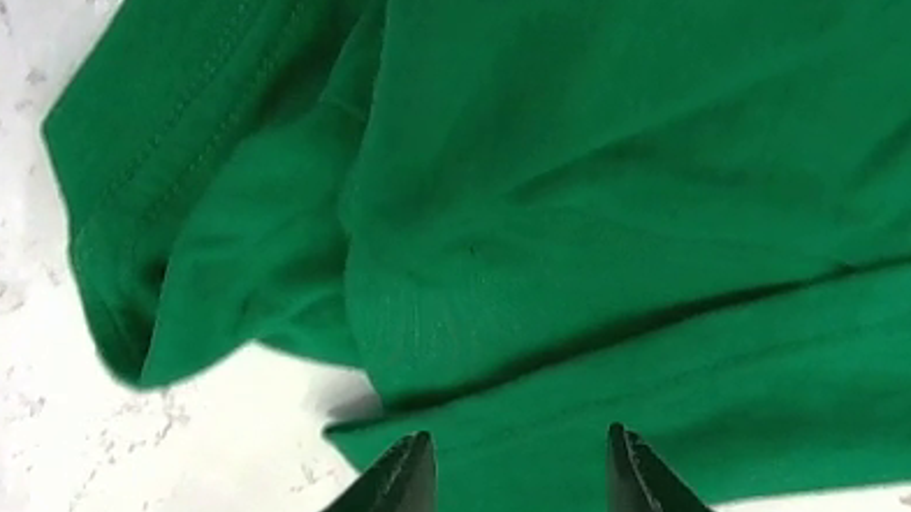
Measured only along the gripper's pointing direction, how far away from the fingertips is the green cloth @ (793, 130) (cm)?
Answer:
About 6.3 cm along the axis.
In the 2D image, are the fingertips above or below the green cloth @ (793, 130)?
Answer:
In the 2D image, the fingertips are below the green cloth @ (793, 130).
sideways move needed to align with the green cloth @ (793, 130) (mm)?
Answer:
54 mm right, more or less.
